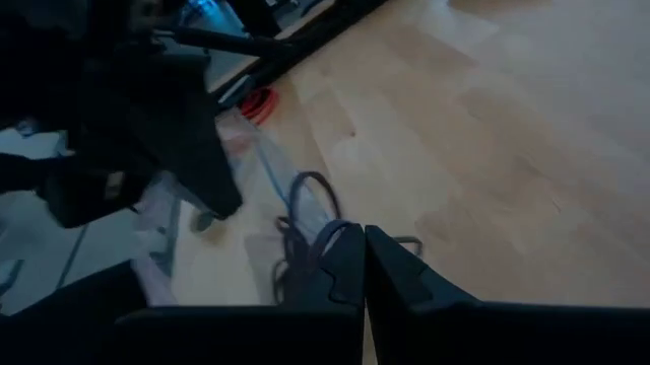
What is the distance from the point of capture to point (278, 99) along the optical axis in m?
0.481

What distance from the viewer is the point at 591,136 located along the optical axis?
20.9 centimetres

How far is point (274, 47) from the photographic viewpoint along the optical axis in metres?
0.513

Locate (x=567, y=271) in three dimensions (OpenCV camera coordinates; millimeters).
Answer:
(125, 46, 172)

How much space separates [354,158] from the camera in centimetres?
31.4

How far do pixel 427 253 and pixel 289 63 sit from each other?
408mm

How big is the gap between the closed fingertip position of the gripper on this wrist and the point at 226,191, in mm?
77

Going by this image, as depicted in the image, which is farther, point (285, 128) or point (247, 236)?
point (285, 128)

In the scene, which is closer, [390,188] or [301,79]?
[390,188]

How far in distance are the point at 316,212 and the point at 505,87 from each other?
191mm

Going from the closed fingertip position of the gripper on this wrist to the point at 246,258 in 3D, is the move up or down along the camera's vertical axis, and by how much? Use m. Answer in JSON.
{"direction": "down", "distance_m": 0.050}

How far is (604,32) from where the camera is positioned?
0.831ft

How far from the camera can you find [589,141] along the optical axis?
20.8cm

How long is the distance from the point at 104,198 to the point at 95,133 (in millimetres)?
70

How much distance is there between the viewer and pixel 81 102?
5.66 inches

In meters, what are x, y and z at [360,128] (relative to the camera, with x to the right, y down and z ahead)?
(0.032, -0.058, 0.339)

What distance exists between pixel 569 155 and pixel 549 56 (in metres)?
0.108

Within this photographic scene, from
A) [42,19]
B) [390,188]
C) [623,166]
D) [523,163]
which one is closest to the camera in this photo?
[42,19]

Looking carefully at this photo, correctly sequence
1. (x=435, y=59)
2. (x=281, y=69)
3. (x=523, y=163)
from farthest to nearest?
(x=281, y=69) > (x=435, y=59) > (x=523, y=163)

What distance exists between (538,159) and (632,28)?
0.133 meters

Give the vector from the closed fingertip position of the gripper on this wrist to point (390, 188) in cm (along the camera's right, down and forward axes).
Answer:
(4.0, -1.6, 16.0)

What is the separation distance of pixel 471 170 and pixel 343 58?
11.12 inches

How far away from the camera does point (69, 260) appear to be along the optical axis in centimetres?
229.9

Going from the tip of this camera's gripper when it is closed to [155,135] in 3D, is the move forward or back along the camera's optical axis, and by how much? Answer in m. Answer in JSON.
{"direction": "forward", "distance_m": 0.038}

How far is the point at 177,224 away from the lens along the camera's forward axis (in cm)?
41.1

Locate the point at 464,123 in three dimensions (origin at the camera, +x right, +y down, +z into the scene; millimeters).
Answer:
(112, -51, 270)

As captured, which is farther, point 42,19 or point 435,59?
point 435,59
